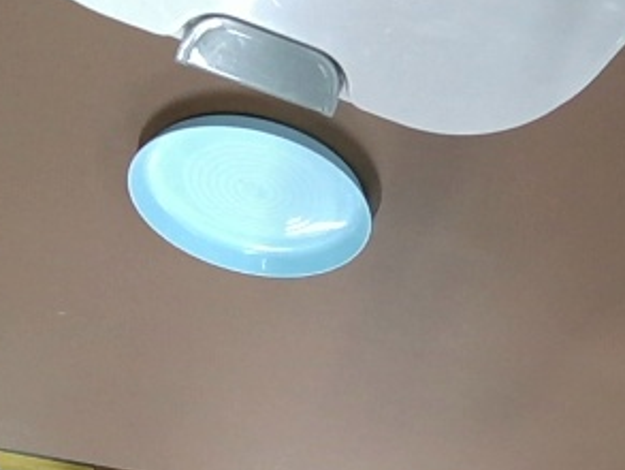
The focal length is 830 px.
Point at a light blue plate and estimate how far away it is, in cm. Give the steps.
Pixel: (237, 191)
Edges: (135, 157), (368, 234)
Apparent span = √((368 - 135)² + (234 - 157)²) = 245 px
Real span ≈ 18.3 cm
Distance from the camera = focal length · real span / apparent span = 830 · 18.3 / 245 = 62.0 cm
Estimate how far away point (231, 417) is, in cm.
104.6
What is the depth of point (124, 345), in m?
0.896
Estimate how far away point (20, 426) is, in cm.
114.5
